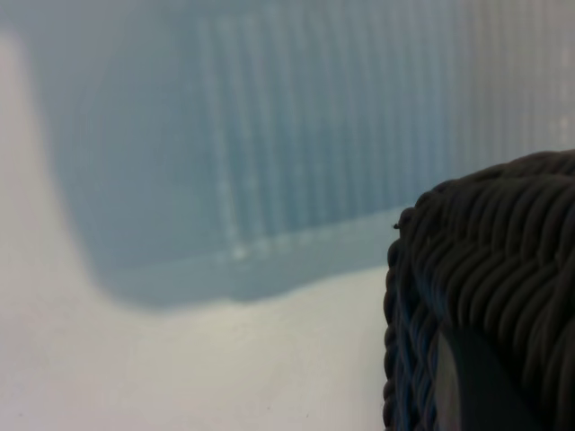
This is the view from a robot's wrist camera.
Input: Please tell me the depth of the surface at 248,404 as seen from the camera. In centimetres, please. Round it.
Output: Roughly 28 cm from the viewpoint.
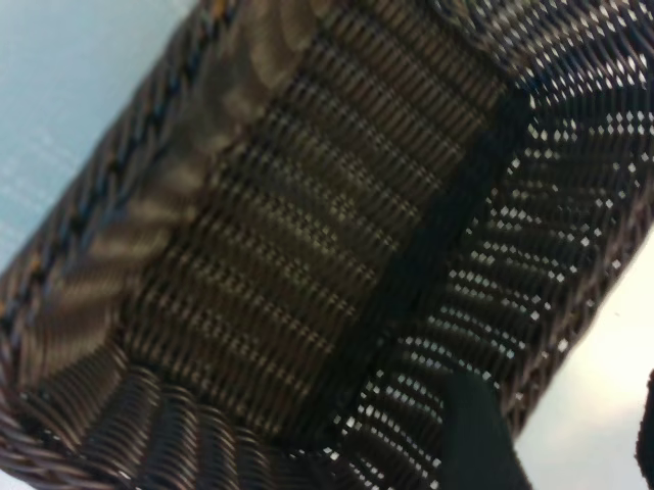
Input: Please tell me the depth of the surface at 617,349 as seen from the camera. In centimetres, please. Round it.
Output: Roughly 31 cm from the viewpoint.
